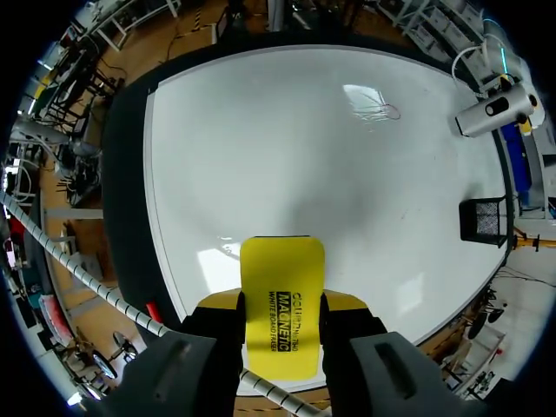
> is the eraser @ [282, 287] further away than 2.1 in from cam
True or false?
True.
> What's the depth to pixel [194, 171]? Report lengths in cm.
Approximately 21.0 cm.
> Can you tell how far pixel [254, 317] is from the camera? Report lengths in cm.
Approximately 9.3 cm.
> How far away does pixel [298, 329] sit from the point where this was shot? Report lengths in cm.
Approximately 9.1 cm.
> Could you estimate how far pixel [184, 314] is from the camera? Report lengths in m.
Approximately 0.208 m.
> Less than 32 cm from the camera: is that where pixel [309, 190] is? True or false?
True.
